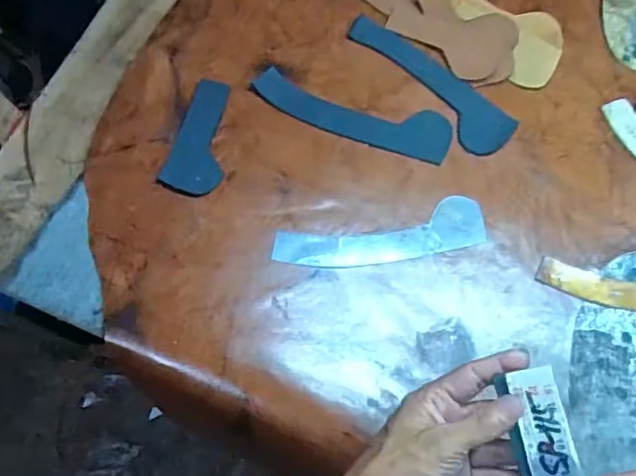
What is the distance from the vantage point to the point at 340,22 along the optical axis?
2.056 ft

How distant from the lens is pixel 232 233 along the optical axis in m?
0.535

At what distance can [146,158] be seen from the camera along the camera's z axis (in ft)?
1.803

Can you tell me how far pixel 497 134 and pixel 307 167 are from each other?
193 mm

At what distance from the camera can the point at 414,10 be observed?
62.9cm

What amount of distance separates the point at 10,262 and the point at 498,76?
50.8 centimetres

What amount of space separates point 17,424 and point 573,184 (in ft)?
4.067

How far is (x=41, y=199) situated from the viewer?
0.537m

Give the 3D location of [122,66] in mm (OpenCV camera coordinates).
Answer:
(-203, -178, 595)

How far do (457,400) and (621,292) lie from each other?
0.247 meters

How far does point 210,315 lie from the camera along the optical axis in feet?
1.635

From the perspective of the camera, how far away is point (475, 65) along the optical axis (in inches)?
23.72

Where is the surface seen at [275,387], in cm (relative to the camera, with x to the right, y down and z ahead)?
(-3.5, 12.5, 47.7)

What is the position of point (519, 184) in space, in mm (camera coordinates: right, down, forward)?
(198, -53, 566)

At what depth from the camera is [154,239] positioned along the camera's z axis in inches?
20.56

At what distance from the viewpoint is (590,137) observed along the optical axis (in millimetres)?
594

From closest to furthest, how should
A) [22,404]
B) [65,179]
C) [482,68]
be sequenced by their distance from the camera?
[65,179], [482,68], [22,404]

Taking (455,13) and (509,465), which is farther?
(455,13)

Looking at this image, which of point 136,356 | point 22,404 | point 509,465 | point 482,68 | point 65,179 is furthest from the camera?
point 22,404

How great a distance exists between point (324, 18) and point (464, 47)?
0.155 meters

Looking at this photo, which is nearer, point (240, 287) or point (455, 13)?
point (240, 287)

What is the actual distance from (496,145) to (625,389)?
0.830 feet

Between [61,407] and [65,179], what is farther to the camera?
[61,407]
